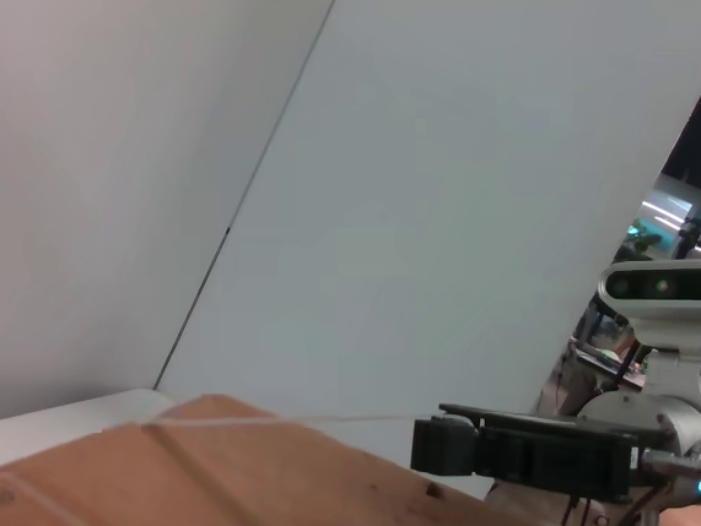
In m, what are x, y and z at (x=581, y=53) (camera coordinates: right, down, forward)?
(0.228, -0.208, 0.752)

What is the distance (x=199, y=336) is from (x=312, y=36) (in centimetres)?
38.0

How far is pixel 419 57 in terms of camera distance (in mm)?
810

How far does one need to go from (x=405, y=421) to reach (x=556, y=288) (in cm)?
21.3

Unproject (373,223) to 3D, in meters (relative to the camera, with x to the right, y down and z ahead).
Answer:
(0.026, -0.044, 0.826)

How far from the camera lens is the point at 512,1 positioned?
77.6cm

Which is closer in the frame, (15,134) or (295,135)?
(15,134)

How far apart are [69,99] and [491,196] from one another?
419 millimetres

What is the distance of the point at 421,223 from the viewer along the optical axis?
807 mm

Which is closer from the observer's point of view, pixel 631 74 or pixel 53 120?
pixel 53 120

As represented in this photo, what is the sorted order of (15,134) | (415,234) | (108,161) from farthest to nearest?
1. (415,234)
2. (108,161)
3. (15,134)

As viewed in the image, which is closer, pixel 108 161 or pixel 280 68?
pixel 108 161

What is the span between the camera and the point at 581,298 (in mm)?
748

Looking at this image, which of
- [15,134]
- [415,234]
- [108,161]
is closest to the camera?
[15,134]

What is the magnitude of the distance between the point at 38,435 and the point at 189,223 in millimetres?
270

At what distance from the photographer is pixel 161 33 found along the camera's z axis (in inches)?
27.32

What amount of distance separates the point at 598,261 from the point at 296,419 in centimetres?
37.1

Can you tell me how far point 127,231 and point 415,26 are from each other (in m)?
0.38

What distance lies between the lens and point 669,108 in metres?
0.72

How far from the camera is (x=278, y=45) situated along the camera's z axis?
0.82 meters

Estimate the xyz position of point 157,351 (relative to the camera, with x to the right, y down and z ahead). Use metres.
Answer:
(-0.232, 0.107, 0.897)

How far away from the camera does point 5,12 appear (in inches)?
22.38

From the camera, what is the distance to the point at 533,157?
766 mm
